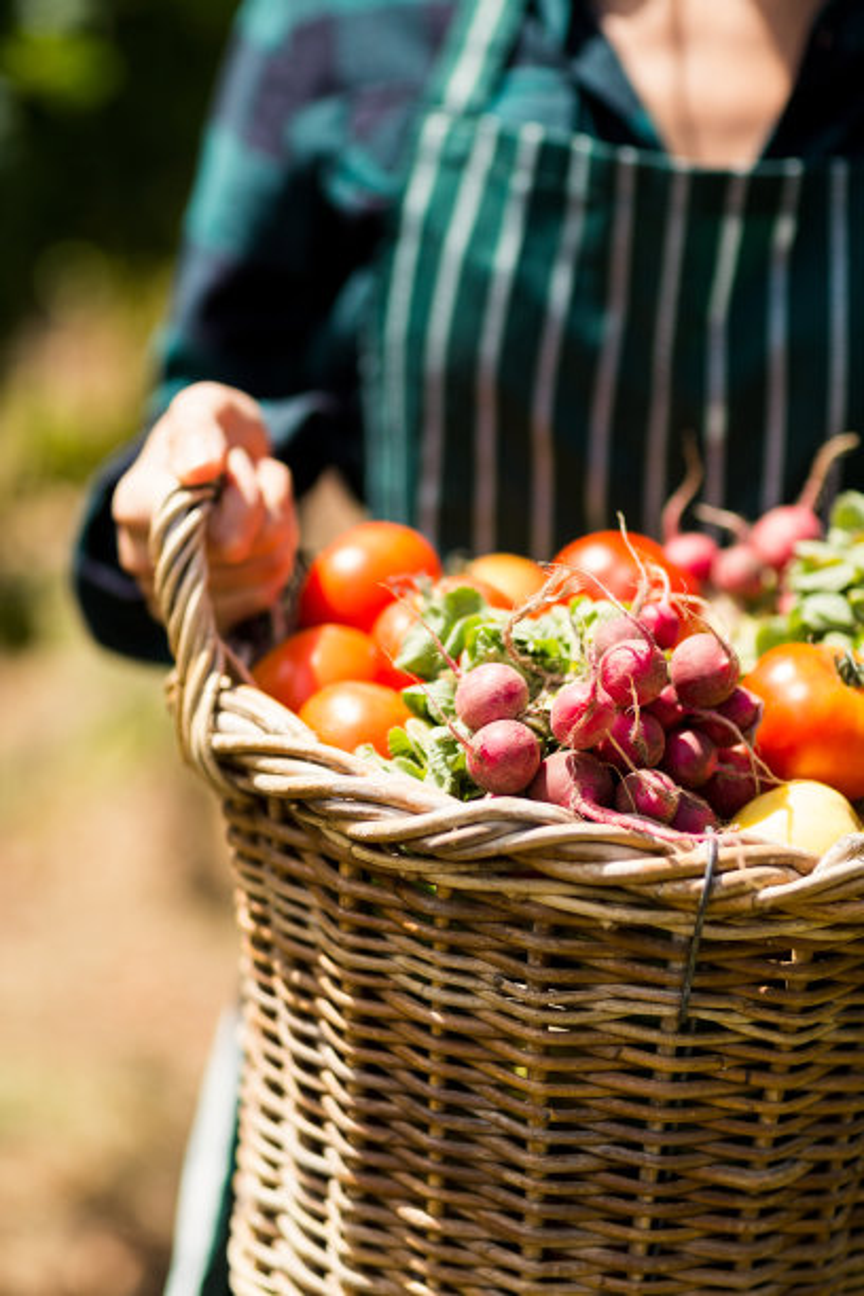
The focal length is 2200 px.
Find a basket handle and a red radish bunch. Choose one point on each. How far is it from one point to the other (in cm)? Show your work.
Basket handle: pixel (191, 623), depth ≈ 89.7 cm
Red radish bunch: pixel (615, 723), depth ≈ 82.3 cm
Difference across the image ≈ 17.1 cm
Depth difference = 89.7 - 82.3 = 7.4 cm
Total distance = √(difference across the image² + depth difference²) = √(17.1² + 7.4²) = 18.6 cm
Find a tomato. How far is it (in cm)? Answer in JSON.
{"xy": [365, 572], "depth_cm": 98.5}
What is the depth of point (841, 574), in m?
0.952
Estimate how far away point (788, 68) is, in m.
1.114
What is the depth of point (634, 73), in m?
1.125
